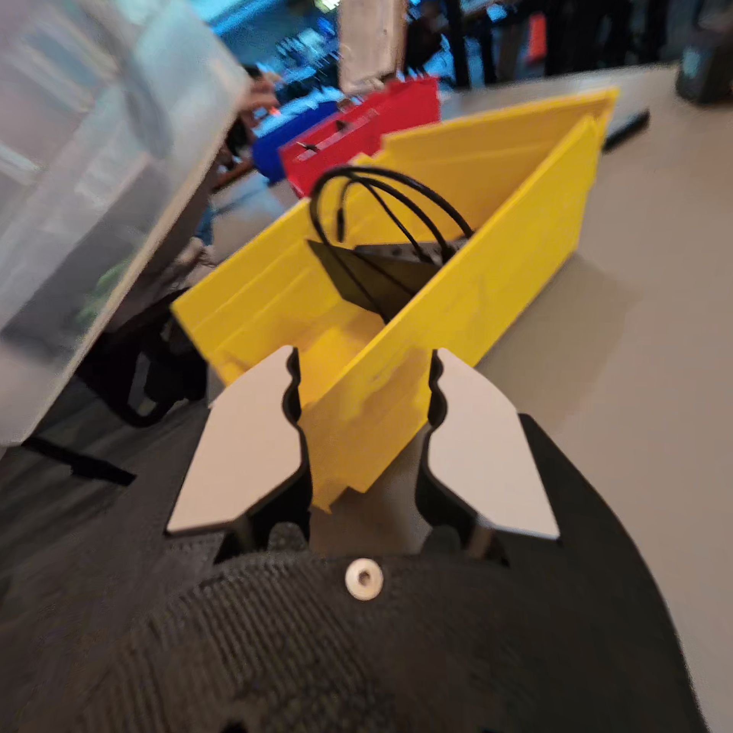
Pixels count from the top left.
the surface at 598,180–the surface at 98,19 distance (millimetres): 402
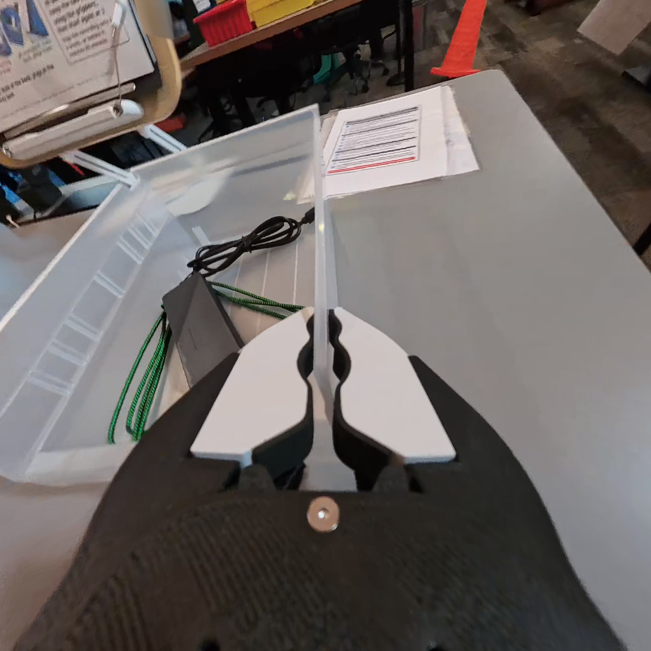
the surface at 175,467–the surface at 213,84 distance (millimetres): 2143
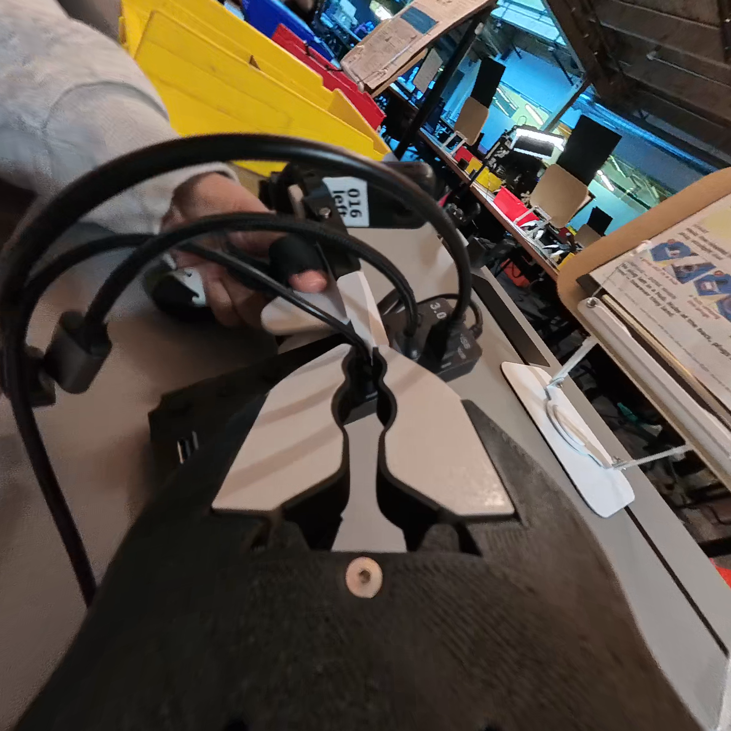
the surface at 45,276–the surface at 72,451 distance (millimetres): 93
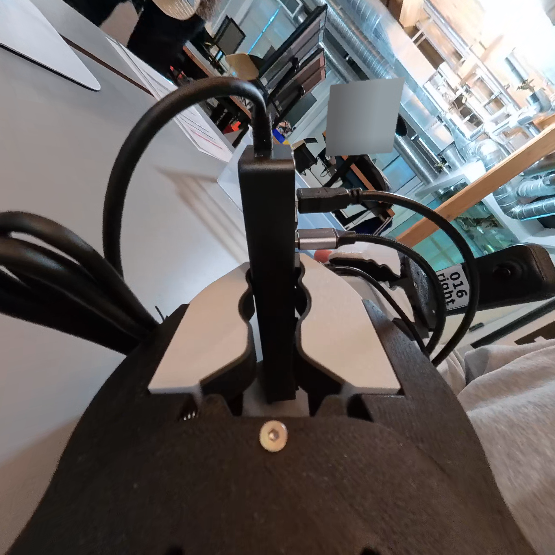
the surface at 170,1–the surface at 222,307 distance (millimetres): 375
